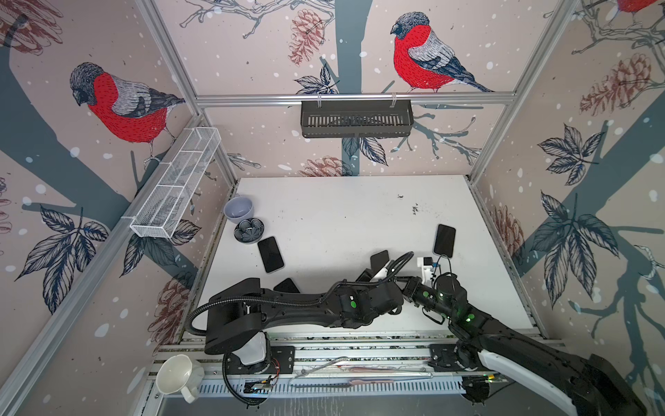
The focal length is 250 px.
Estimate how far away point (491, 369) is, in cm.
61.7
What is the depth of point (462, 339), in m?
0.620
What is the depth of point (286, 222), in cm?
109.6
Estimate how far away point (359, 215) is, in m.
1.104
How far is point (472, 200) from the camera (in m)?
1.166
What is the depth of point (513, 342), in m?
0.542
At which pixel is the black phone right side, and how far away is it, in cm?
(444, 242), 98.8 cm
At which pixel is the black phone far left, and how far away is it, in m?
(273, 260), 0.958 m
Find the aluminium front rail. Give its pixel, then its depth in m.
(395, 365), 0.737 m
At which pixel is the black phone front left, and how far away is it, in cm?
(287, 285), 89.4 cm
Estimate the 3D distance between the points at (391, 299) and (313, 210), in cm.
62.7
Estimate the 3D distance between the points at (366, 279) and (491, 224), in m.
0.750
